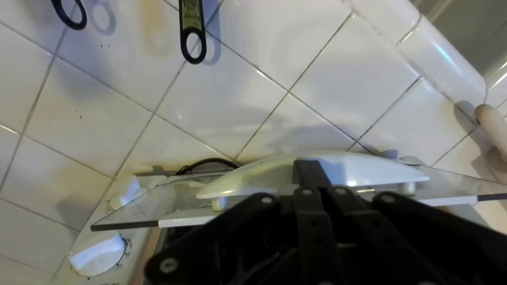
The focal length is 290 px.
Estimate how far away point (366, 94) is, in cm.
33.6
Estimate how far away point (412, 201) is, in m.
0.120
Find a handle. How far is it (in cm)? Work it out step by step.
Position in the image: (196, 25)
Opposite edges: (180, 32), (204, 31)
Apparent size = sqrt((204 - 180)**2 + (32 - 31)**2) = 24 px
Physical size ~ 2.2 cm
Depth = focal length * physical size / apparent size = 290 * 2.2 / 24 = 26.6 cm
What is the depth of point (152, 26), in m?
0.292
